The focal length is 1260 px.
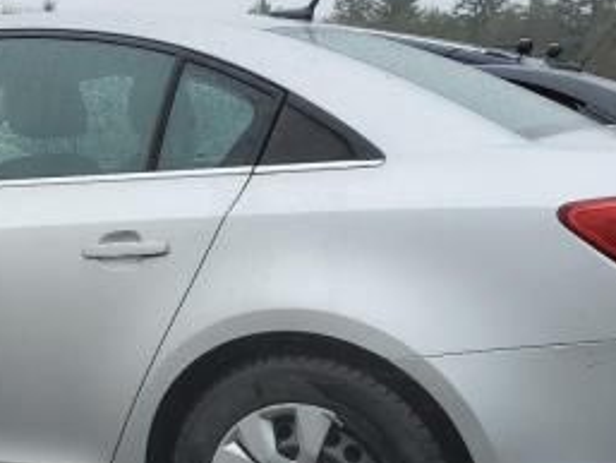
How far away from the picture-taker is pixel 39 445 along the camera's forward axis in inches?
129

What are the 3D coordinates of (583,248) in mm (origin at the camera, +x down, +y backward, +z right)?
(40, -2819, 584)

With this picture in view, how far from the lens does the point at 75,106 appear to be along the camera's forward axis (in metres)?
3.41

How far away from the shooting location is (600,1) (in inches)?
2782

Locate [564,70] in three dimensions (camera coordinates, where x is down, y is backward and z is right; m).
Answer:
(-0.82, -6.93, 1.32)

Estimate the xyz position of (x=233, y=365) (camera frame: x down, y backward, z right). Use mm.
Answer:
(327, -3073, -180)

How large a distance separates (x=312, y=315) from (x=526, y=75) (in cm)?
369

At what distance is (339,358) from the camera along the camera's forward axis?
2973 millimetres

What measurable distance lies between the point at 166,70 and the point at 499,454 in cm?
131

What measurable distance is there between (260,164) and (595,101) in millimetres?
3449

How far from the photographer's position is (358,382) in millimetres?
2931

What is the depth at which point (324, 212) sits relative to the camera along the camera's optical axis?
118 inches

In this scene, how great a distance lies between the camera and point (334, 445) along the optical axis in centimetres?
297

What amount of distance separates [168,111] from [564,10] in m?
68.8

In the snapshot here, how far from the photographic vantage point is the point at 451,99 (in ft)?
10.7

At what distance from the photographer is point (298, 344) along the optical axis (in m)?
3.00

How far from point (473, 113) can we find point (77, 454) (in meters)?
1.31
